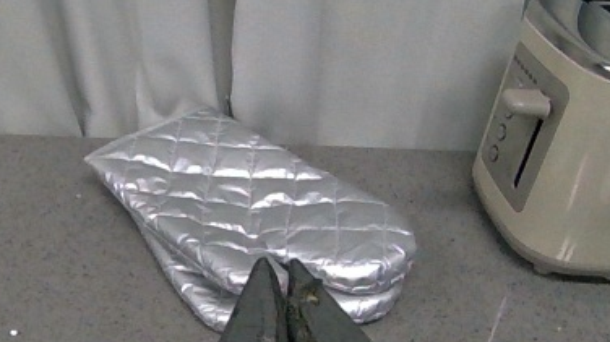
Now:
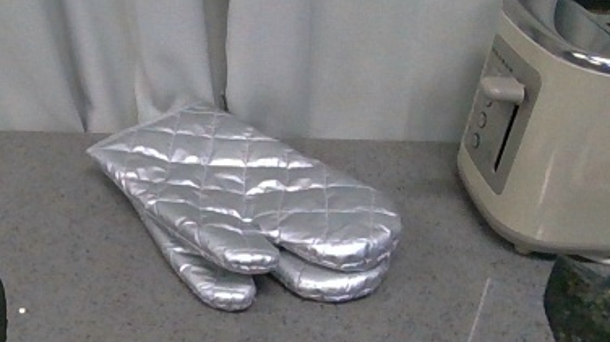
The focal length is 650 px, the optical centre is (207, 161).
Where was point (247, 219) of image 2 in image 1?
[252, 235]
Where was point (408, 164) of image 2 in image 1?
[420, 174]
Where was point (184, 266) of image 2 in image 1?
[185, 286]
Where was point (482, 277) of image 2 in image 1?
[500, 300]
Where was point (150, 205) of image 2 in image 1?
[150, 219]
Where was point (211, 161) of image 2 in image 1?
[215, 171]
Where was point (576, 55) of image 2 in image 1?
[607, 68]
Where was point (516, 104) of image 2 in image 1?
[540, 118]
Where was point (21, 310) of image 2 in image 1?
[13, 332]
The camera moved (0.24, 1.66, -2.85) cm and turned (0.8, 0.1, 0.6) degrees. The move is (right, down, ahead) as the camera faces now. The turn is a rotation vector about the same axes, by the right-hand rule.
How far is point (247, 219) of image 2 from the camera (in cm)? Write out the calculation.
Same point in image 1: (252, 235)
Lens distortion: small
Corrected for the turn = (252, 235) rotated by (-0.8, -0.1, -0.6) degrees = (252, 244)
Disparity in y = 244 − 219 = 25 px
Pixels from centre = 244 − 161 = 83 px
Depth = (focal length × move down − pixels from centre × move ahead) / disparity = (650 × 1.66 − 83 × (-2.85)) / 25 = (1079 − (-236.55)) / 25 = 1315.55 / 25 = 52.6 cm
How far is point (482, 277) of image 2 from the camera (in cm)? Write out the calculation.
Same point in image 1: (500, 300)
Lens distortion: small
Corrected for the turn = (500, 300) rotated by (-0.8, -0.1, -0.6) degrees = (501, 306)
Disparity in y = 306 − 277 = 29 px
Pixels from centre = 306 − 161 = 145 px
Depth = (focal length × move down − pixels from centre × move ahead) / disparity = (650 × 1.66 − 145 × (-2.85)) / 29 = (1079 − (-413.25)) / 29 = 1492.25 / 29 = 51.5 cm
